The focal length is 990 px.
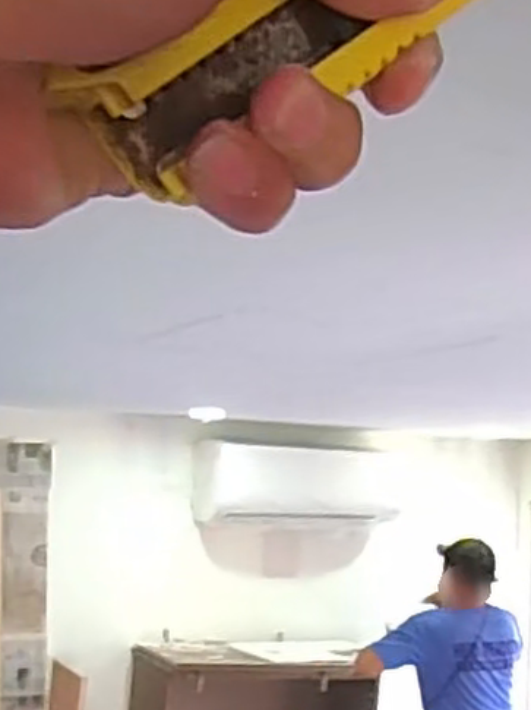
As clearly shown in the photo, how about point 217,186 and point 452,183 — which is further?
point 452,183

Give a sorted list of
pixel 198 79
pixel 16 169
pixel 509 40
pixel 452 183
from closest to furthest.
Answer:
1. pixel 16 169
2. pixel 198 79
3. pixel 509 40
4. pixel 452 183

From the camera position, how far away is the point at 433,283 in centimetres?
282.6

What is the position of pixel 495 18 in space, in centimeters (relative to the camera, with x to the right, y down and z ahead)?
(52.4, -75.0, 236.0)

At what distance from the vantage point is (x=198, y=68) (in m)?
0.215

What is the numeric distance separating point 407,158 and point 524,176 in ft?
1.033

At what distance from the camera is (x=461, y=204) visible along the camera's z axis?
8.706 feet

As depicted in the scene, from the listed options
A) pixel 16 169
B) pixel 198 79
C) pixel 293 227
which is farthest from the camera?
pixel 293 227

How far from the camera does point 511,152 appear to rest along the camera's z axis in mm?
2511

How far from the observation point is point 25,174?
198 millimetres

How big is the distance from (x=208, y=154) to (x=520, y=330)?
2677 millimetres

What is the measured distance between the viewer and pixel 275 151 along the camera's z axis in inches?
8.22

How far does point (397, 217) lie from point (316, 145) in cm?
260.1

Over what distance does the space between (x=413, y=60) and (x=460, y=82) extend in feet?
7.774

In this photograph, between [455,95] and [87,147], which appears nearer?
[87,147]

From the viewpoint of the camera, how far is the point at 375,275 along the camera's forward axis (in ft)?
9.515

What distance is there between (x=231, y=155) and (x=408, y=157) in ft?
8.348

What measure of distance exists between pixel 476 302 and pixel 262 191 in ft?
8.691

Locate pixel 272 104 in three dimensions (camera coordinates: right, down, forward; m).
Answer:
(0.002, -0.048, 0.204)

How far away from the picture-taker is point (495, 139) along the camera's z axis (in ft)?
8.255

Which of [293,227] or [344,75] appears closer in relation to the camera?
[344,75]

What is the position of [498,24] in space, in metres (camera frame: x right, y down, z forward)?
(0.531, -0.738, 2.358)

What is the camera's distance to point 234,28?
0.705 ft
